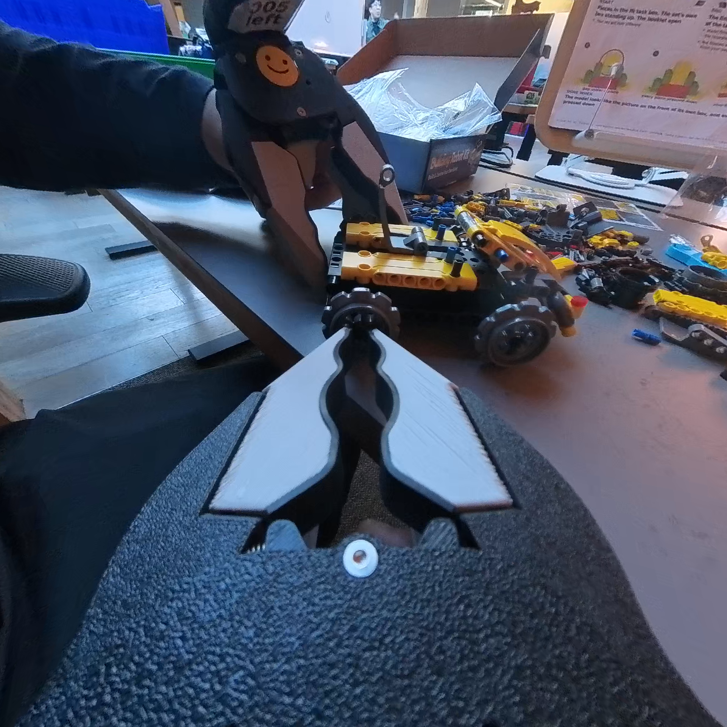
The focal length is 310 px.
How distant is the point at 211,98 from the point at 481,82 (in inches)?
22.62

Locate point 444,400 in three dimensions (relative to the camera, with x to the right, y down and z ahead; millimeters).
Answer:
(25, 11, 93)

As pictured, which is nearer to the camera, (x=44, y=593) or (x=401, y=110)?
(x=44, y=593)

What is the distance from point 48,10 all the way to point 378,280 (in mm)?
897

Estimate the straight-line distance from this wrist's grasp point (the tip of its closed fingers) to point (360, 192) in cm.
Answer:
13.3

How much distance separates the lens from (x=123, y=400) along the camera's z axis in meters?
0.236

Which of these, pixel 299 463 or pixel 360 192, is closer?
pixel 299 463

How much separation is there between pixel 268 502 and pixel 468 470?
0.045m

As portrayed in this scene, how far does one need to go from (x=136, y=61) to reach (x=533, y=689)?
35.3 cm

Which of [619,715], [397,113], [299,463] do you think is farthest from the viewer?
[397,113]

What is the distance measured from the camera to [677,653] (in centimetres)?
8.8

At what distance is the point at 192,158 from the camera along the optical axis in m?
0.235

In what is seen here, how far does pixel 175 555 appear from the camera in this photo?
55 mm

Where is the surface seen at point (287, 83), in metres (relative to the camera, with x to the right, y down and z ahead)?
(-0.048, -0.177, 0.192)

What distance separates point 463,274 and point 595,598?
0.143 meters

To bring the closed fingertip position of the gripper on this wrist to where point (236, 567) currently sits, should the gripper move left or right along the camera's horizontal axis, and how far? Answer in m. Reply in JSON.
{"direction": "left", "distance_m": 0.021}

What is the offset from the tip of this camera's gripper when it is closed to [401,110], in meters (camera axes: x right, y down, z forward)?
(0.055, -0.346, 0.281)

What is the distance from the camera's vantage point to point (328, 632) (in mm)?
43

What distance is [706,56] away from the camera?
15.64 inches

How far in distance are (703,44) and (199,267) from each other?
26.79 inches

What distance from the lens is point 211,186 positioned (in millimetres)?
262

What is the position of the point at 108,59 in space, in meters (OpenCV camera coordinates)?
(-0.175, -0.208, 0.209)

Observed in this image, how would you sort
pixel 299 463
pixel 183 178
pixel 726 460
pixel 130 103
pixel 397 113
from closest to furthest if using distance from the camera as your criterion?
pixel 299 463 < pixel 726 460 < pixel 130 103 < pixel 183 178 < pixel 397 113

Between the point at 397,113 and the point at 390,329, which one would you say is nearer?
the point at 390,329

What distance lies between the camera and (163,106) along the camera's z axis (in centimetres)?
21.5

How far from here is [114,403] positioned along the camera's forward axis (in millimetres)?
233

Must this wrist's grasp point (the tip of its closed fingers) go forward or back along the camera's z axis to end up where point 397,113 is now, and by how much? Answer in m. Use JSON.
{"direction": "forward", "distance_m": 0.272}
